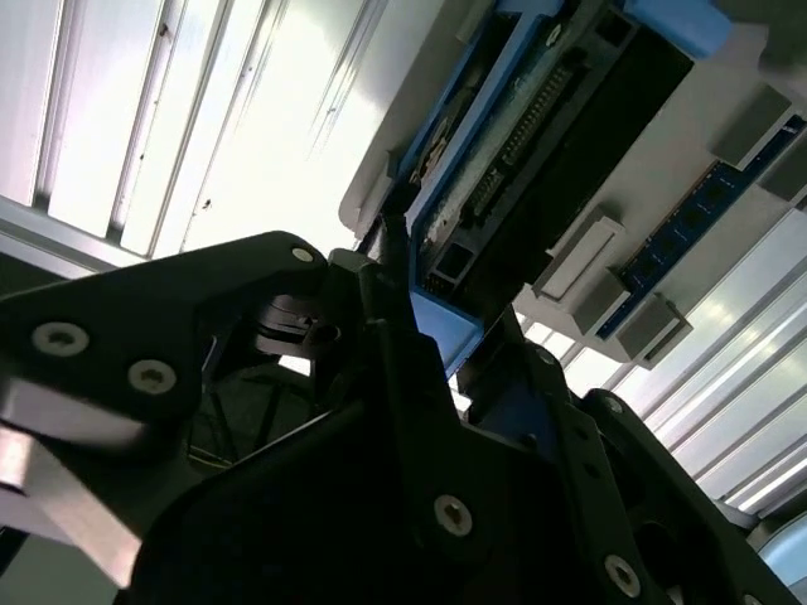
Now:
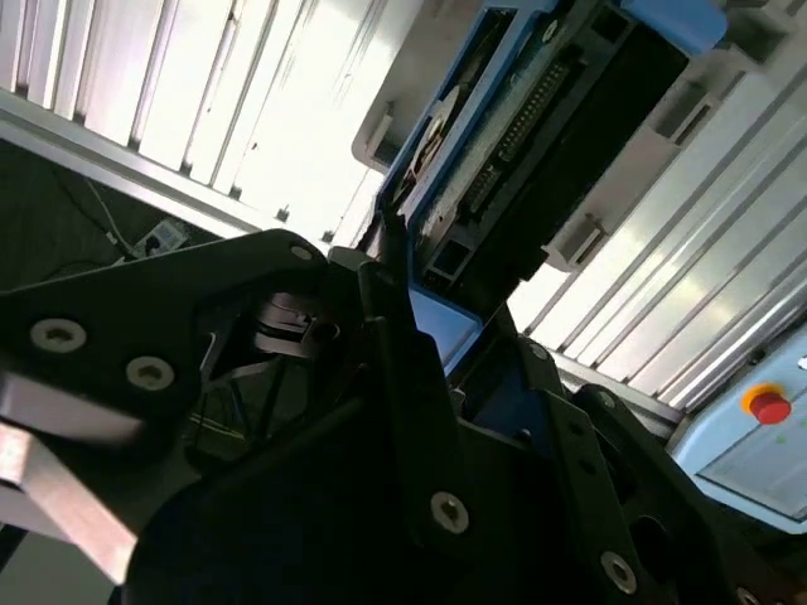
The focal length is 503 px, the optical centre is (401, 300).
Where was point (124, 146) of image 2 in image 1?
[27, 206]
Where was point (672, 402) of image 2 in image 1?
[742, 506]
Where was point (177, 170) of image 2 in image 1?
[102, 237]
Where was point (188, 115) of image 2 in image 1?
[112, 164]
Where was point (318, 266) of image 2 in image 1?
on the gripper
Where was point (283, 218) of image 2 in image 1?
hidden
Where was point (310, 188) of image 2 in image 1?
hidden
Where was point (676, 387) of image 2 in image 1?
[749, 490]
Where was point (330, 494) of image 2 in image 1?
on the gripper
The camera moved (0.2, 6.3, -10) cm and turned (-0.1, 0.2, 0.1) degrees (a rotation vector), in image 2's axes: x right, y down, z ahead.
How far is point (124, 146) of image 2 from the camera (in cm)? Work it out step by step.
Match in image 1: (27, 206)
Lens distortion: small
Corrected for the turn = (27, 206) rotated by (0.1, -0.2, -0.1) degrees = (24, 206)
Shift in x = 24 - 124 = -100 px
Pixels from centre = 24 - 401 = -377 px
Depth = (focal length * move right - pixels from centre * move ahead) / shift = (503 * 0.2 - (-377) * (-10)) / (-100) = (100.6 - 3770) / (-100) = -3669.4 / (-100) = 36.7 cm
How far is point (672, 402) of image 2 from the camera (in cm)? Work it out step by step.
Match in image 1: (742, 506)
Lens distortion: small
Corrected for the turn = (742, 506) rotated by (0.1, -0.2, -0.1) degrees = (740, 504)
Shift in y = 504 - 402 = 102 px
Pixels from centre = 504 - 300 = 204 px
Depth = (focal length * move down - pixels from centre * move ahead) / shift = (503 * 6.3 - 204 * (-10)) / 102 = (3168.9 - (-2040)) / 102 = 5208.9 / 102 = 51.1 cm
